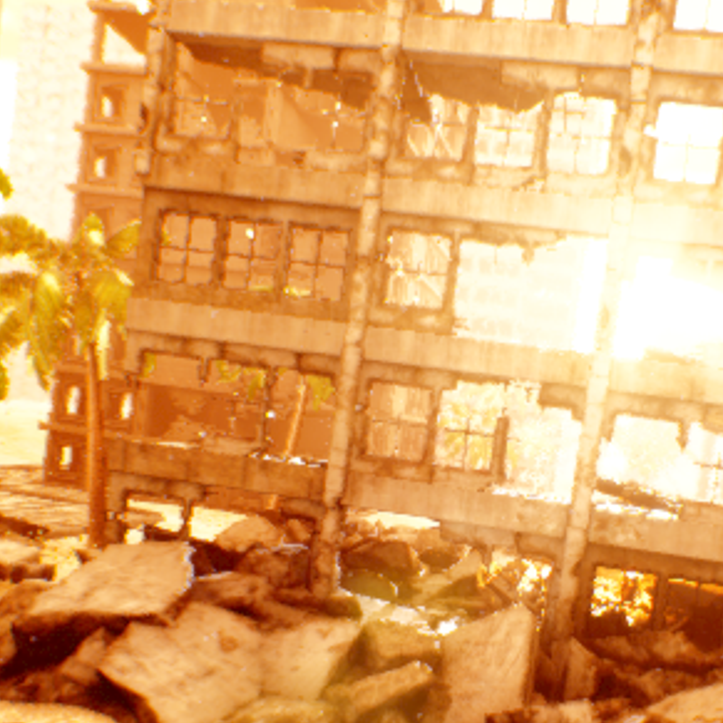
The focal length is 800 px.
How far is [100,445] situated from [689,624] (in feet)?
62.4

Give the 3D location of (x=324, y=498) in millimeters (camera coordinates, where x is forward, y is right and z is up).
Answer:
(16422, -687, -2852)

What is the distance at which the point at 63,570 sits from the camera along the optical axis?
22.1 meters

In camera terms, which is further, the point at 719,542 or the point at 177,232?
the point at 177,232

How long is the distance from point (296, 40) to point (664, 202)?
8.18 meters

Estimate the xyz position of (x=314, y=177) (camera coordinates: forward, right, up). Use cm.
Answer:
(1733, -80, 362)

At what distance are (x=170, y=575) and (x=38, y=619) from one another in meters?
2.32

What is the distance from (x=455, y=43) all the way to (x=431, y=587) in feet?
40.7

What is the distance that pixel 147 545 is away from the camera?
1674 centimetres

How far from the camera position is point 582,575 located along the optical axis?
14849 mm

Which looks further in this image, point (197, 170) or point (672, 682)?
point (197, 170)

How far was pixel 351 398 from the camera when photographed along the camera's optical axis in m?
16.5

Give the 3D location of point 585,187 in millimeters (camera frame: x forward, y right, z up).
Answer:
(15726, 4465, 3372)

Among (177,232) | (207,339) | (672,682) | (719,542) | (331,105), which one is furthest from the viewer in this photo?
(331,105)

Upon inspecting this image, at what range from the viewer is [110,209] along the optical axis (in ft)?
150

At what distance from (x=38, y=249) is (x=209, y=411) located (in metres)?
23.1

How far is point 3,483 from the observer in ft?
143

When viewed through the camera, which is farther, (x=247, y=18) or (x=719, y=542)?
(x=247, y=18)

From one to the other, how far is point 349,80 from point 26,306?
1227cm

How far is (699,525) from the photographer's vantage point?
1417 cm

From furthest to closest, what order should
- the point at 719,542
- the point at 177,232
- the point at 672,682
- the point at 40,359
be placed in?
the point at 177,232, the point at 40,359, the point at 719,542, the point at 672,682

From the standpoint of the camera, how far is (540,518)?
49.6ft

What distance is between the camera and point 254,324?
17.4 metres
